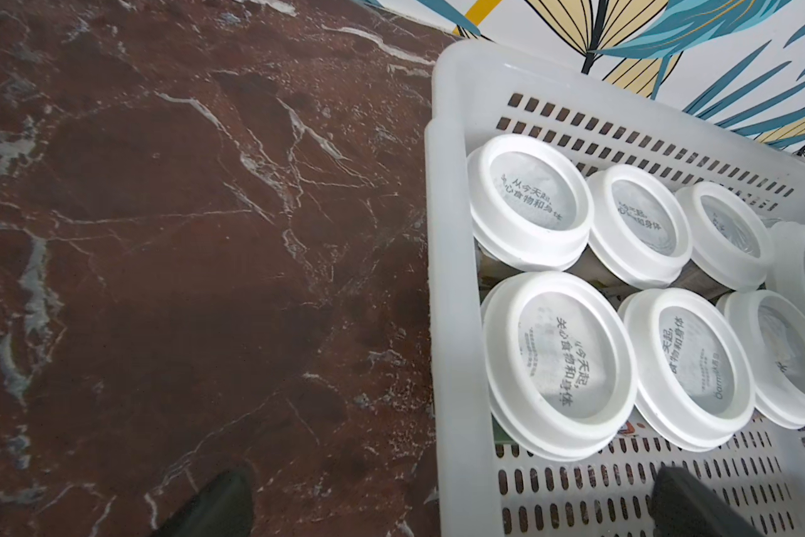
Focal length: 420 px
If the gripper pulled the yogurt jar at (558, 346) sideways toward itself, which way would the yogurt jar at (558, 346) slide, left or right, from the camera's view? left
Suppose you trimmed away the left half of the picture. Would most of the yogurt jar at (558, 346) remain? yes
